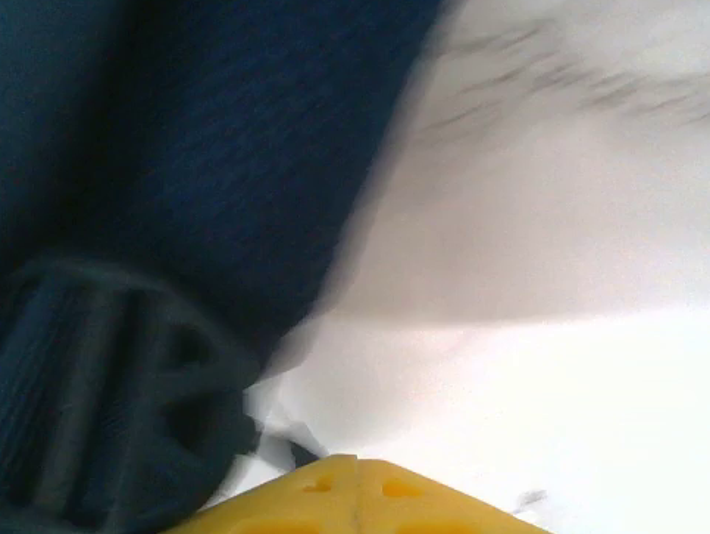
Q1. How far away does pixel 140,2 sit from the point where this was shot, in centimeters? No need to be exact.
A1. 8 centimeters

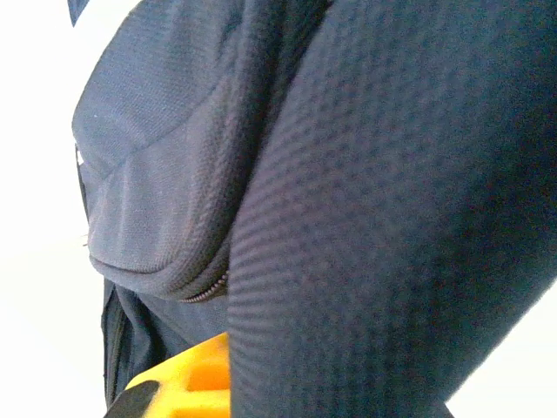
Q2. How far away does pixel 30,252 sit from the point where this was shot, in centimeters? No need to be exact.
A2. 77 centimeters

